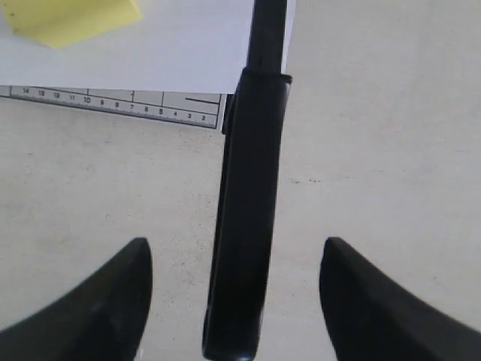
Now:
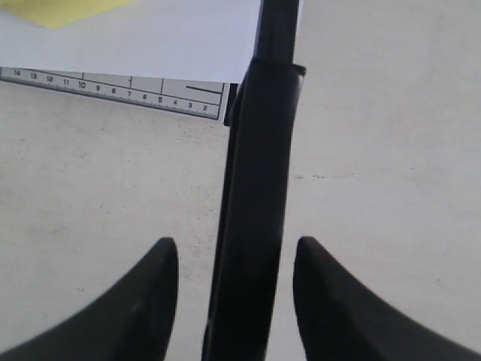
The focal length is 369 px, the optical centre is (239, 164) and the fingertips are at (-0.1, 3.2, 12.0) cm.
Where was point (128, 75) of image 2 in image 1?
[130, 89]
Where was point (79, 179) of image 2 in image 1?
[85, 190]
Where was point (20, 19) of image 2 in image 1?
[28, 41]
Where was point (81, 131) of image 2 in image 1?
[86, 144]
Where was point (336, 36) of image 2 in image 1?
[326, 48]
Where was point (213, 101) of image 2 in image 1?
[211, 111]
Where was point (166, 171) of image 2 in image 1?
[168, 180]
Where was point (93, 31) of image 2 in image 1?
[96, 50]
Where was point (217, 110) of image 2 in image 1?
[215, 119]
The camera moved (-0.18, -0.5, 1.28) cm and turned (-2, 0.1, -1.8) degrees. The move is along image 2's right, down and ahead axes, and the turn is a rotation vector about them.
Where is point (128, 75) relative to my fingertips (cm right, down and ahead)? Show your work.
Match in image 1: (130, 89)
Lens distortion: small
With the camera's turn undone = (130, 89) rotated by (2, -0.1, 1.8) degrees = (131, 72)
Parallax in x = 131 - 128 = 3 px, too small to triangulate
Estimated depth ≈ 24.5 cm
Right of the camera = (x - centre x) · depth / focal length = (128 - 239) · 24.5 / 369 = -7.4 cm
Down from the camera = (y - centre y) · depth / focal length = (75 - 164) · 24.5 / 369 = -5.9 cm
From the fingertips = (right, down, depth) - fingertips = (-7.4, -5.9, 24.5) - (-0.1, 3.2, 12.0) = (-7.3, -9.1, 12.5) cm
Is that point where the fingertips would close? no
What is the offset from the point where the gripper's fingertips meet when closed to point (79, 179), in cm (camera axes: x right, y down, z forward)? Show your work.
Match in image 1: (85, 190)
Lens distortion: small
With the camera's turn undone = (85, 190) rotated by (2, -0.1, 1.8) degrees = (84, 172)
Parallax in y = 172 - 179 = -7 px, too small to triangulate
Estimated depth ≈ 29.3 cm
Right of the camera = (x - centre x) · depth / focal length = (79 - 239) · 29.3 / 369 = -12.7 cm
Down from the camera = (y - centre y) · depth / focal length = (179 - 164) · 29.3 / 369 = 1.2 cm
From the fingertips = (right, down, depth) - fingertips = (-12.7, 1.2, 29.3) - (-0.1, 3.2, 12.0) = (-12.6, -2.0, 17.3) cm
Is that point where the fingertips would close? no
